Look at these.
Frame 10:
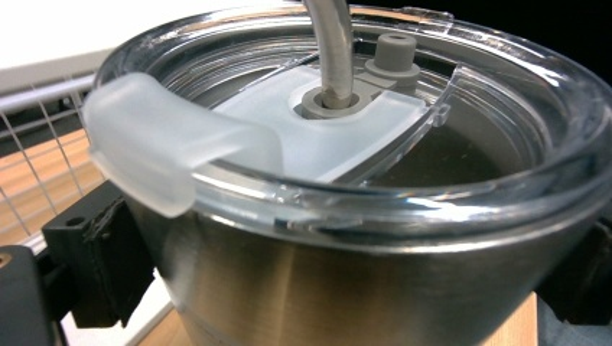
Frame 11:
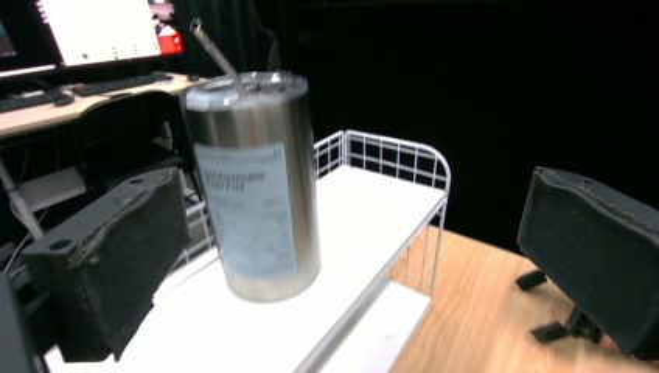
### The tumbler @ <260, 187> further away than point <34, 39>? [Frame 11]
no

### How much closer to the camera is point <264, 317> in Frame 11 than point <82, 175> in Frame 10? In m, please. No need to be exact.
0.12 m

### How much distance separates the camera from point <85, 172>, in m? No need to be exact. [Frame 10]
0.39 m

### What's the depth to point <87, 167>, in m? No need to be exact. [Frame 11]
1.44 m

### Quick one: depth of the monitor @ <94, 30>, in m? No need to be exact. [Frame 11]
1.62 m

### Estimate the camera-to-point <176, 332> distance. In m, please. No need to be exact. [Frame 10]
0.24 m

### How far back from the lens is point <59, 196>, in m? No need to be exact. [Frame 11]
1.65 m

